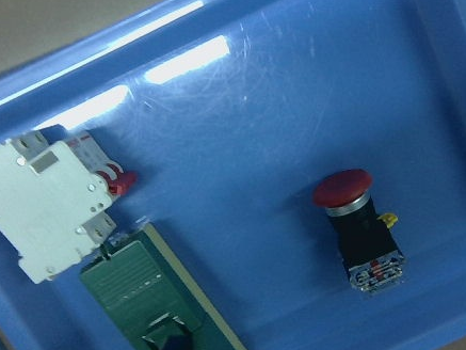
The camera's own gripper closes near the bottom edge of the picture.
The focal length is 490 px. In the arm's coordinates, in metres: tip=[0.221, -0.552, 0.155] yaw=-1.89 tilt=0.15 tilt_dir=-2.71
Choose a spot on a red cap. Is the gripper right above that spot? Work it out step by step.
Red cap: at (338, 190)
Where the gripper would land: (297, 199)
Error right in the image ≈ 0.022 m
Error up in the image ≈ 0.014 m
Image right, in the arm's axes = (cos(yaw), sin(yaw)) = (cos(-1.89), sin(-1.89)) = (-0.314, -0.949)
Image up, in the arm's axes = (-sin(yaw), cos(yaw)) = (0.949, -0.314)
Move = error right * image right + error up * image up = 0.022 * (-0.314, -0.949) + 0.014 * (0.949, -0.314) = (0.006, -0.025) m
Target = tip + move = (0.221, -0.552) + (0.006, -0.025) = (0.227, -0.577) m
Distance to move = sqrt(0.006^2 + (-0.025)^2) = 0.026 m
Lined up (within 0.02 m)? 0.026 >= 0.02, so no
